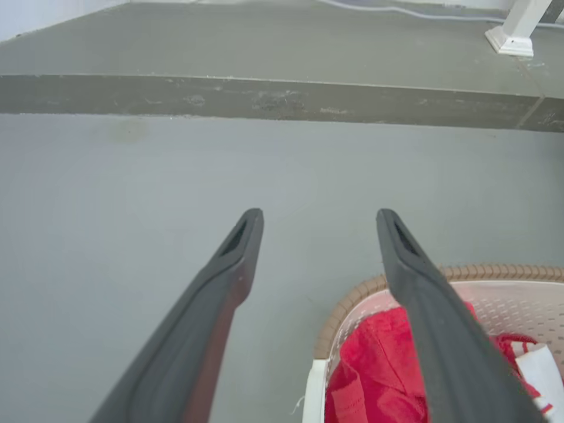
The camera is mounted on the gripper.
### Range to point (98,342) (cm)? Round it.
32 cm.

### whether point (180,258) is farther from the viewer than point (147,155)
No.

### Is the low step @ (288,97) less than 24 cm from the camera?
No.

